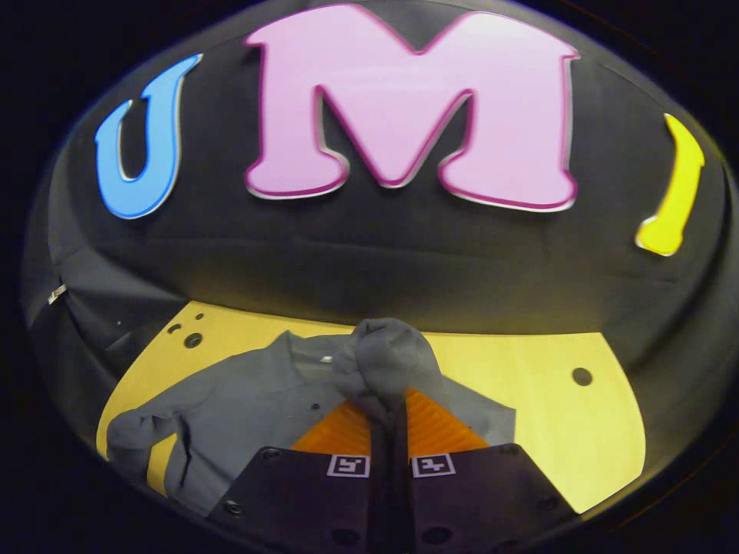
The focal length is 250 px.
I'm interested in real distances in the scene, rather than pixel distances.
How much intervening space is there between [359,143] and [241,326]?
502 millimetres

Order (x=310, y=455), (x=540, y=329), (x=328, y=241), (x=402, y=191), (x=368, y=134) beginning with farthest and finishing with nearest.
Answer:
(x=540, y=329)
(x=328, y=241)
(x=402, y=191)
(x=368, y=134)
(x=310, y=455)

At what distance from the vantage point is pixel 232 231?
0.31 metres

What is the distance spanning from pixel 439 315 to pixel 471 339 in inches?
4.26

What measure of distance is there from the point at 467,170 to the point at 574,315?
0.40 m

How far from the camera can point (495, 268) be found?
30.8cm

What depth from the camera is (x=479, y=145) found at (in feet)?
0.61

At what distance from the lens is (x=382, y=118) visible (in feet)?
0.60

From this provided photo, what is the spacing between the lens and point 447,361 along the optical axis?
408mm

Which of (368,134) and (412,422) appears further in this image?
(368,134)

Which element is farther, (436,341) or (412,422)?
(436,341)

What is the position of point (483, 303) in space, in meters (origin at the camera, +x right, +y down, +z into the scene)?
(0.186, 0.049, 0.374)

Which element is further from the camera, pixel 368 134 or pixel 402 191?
pixel 402 191

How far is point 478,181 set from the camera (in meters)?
0.21

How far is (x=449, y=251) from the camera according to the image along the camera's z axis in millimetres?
296

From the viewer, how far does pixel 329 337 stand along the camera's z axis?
464mm

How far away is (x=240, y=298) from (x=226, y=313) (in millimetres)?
137

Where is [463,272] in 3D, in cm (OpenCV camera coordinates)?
(12.8, -0.7, 32.3)

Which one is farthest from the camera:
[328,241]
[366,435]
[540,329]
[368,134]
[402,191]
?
[540,329]

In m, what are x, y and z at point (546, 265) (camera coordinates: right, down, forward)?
(0.248, -0.021, 0.284)

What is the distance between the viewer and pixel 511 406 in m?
0.30

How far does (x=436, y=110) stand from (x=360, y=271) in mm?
252

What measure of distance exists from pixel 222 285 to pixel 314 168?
352 mm
